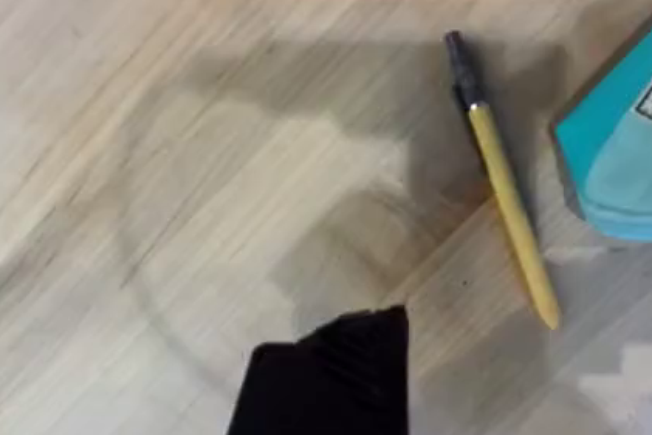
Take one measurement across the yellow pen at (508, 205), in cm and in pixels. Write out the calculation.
Physical size ≈ 14.6 cm
Opposite edges: (449, 31), (550, 327)
Size in pixels = √((550 - 449)² + (327 - 31)²) = 313 px
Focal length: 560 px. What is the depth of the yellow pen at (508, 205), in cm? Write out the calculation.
Depth = focal length × physical size / size in pixels = 560 × 14.6 / 313 = 26.1 cm
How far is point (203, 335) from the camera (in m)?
0.28
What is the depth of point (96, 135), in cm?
25.6
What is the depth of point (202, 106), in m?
0.26
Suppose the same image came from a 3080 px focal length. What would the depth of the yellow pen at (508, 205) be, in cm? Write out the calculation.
Depth = focal length × physical size / size in pixels = 3080 × 14.6 / 313 = 143.7 cm
